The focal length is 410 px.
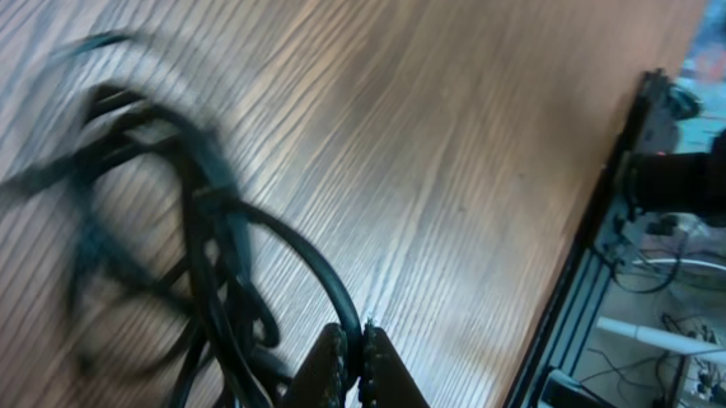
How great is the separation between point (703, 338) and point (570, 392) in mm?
1901

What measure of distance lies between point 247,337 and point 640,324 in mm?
1838

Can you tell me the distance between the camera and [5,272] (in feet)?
0.78

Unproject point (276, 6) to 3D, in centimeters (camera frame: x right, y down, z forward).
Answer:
(-6.5, -14.7, 30.6)

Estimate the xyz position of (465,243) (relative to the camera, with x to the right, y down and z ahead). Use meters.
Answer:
(0.096, 0.037, 0.390)

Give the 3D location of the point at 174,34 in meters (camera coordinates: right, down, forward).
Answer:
(-0.127, -0.114, 0.275)

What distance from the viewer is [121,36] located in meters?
0.26

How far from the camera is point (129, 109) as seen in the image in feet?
0.87

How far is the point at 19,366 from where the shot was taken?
0.24 meters

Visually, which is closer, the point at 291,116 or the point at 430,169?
the point at 291,116

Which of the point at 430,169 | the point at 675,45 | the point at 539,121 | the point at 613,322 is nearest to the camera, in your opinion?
the point at 430,169

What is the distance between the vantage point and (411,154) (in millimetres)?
361

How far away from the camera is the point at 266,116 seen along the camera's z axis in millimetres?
304

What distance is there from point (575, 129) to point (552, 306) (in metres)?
0.20

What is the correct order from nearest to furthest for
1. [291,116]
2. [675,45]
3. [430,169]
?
[291,116] → [430,169] → [675,45]

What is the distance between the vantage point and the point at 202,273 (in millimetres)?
283

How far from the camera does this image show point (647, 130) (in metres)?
0.47

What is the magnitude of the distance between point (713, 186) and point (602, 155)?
5.05 inches

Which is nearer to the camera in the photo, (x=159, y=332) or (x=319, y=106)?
(x=159, y=332)

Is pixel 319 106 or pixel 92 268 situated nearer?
pixel 92 268

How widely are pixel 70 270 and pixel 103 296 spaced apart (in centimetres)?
2.5

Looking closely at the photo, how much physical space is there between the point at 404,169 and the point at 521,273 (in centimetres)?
17.4

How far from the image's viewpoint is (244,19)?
296 mm
